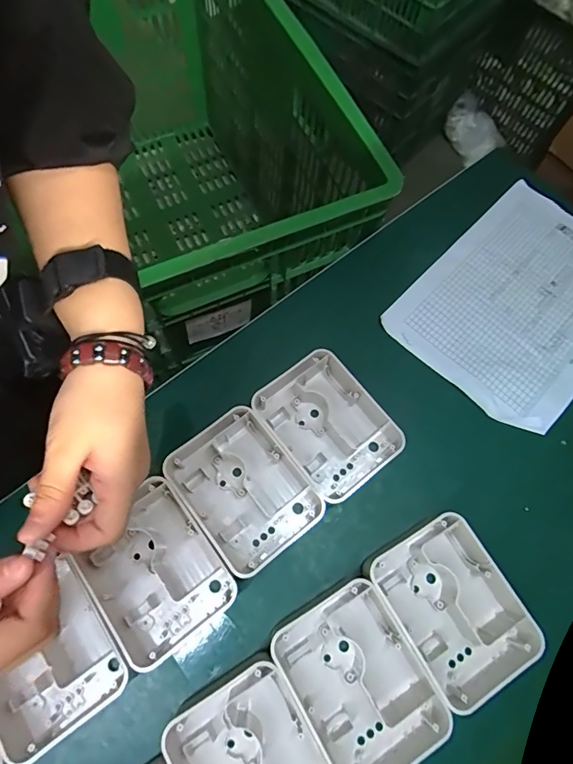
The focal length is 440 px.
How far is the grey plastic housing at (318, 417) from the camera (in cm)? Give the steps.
Edges: (288, 371), (372, 477)
Actual size ≈ 13.3 cm
Size in the image = √((372 - 288)² + (477 - 371)²) = 135 px
Depth = focal length × actual size / size in the image = 440 × 13.3 / 135 = 43.3 cm
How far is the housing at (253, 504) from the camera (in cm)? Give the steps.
Edges: (199, 434), (286, 549)
Actual size ≈ 13.4 cm
Size in the image = √((286 - 199)² + (549 - 434)²) = 144 px
Depth = focal length × actual size / size in the image = 440 × 13.4 / 144 = 40.9 cm
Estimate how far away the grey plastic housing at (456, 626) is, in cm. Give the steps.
Edges: (407, 536), (506, 685)
Actual size ≈ 15.2 cm
Size in the image = √((506 - 407)² + (685 - 536)²) = 179 px
Depth = focal length × actual size / size in the image = 440 × 15.2 / 179 = 37.4 cm
